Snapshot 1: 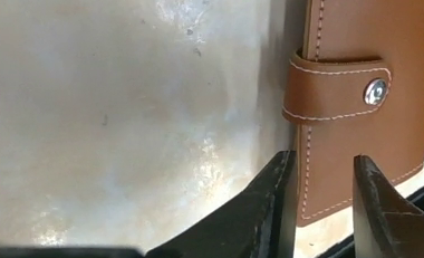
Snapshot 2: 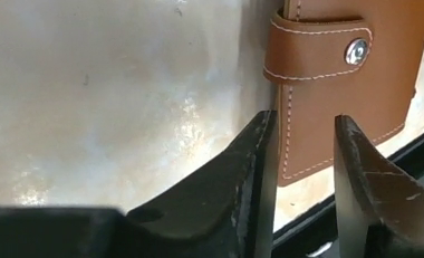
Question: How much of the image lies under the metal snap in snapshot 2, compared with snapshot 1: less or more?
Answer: more

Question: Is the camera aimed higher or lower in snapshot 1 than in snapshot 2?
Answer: higher

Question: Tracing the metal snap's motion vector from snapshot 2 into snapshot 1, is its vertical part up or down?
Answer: down

